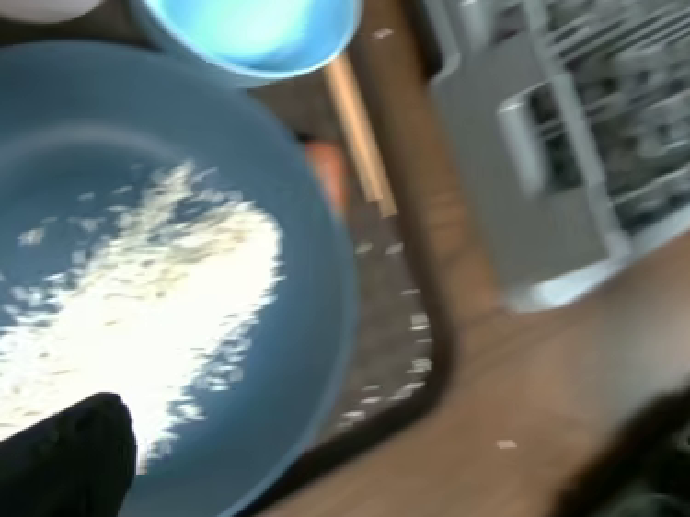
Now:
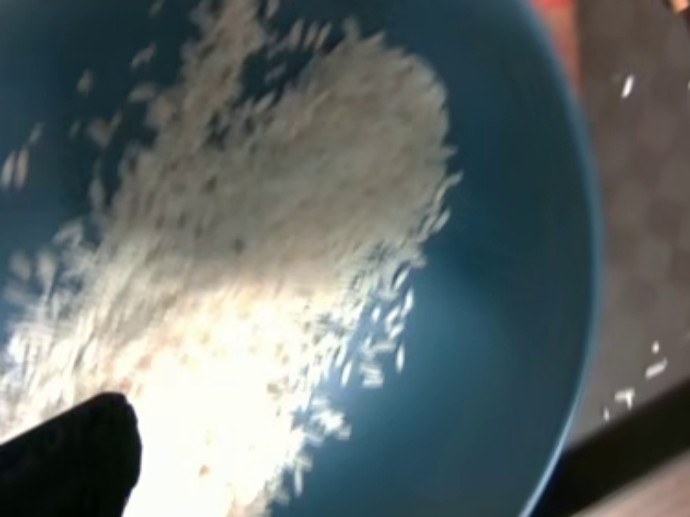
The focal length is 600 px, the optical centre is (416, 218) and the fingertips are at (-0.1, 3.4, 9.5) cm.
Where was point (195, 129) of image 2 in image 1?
[144, 232]
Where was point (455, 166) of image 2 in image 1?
[282, 271]
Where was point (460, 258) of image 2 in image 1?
[278, 320]
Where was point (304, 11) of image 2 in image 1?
[214, 184]
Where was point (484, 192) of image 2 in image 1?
[296, 284]
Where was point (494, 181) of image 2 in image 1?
[302, 279]
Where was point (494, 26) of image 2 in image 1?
[312, 207]
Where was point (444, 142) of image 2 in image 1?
[278, 258]
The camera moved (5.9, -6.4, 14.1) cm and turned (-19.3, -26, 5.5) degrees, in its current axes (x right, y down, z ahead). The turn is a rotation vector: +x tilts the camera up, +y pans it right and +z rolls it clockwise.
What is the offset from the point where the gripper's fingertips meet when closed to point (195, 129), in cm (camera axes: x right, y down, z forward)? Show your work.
Match in image 1: (144, 232)
Lens distortion: small
Without the rotation = (144, 232) rotated by (19.3, 26, -5.5) degrees = (423, 41)
Disparity in x = 423 - 195 = 228 px
Pixels from centre = 423 - 416 = 7 px
Depth = (focal length * move right - pixels from centre * move ahead) / disparity = (600 * 5.9 - 7 * 14.1) / 228 = (3540 - 98.7) / 228 = 3441.3 / 228 = 15.1 cm
Right of the camera = (x - centre x) * depth / focal length = (195 - 416) * 15.1 / 600 = -5.6 cm
Down from the camera = (y - centre y) * depth / focal length = (129 - 218) * 15.1 / 600 = -2.2 cm
From the fingertips = (right, down, depth) - fingertips = (-5.6, -2.2, 15.1) - (-0.1, 3.4, 9.5) = (-5.5, -5.6, 5.6) cm
Between the fingers? no
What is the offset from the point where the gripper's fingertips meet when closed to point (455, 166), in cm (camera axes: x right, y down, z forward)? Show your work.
Match in image 1: (282, 271)
Lens distortion: small
Without the rotation = (282, 271) rotated by (19.3, 26, -5.5) degrees = (557, 61)
Disparity in y = 61 - 166 = -105 px
Pixels from centre = 61 - 218 = -157 px
Depth = (focal length * move down - pixels from centre * move ahead) / disparity = (600 * (-6.4) - (-157) * 14.1) / (-105) = (-3840 - (-2213.7)) / (-105) = -1626.3 / (-105) = 15.5 cm
Right of the camera = (x - centre x) * depth / focal length = (455 - 416) * 15.5 / 600 = 1.0 cm
Down from the camera = (y - centre y) * depth / focal length = (166 - 218) * 15.5 / 600 = -1.3 cm
From the fingertips = (right, down, depth) - fingertips = (1.0, -1.3, 15.5) - (-0.1, 3.4, 9.5) = (1.1, -4.7, 6.0) cm
Between the fingers? no
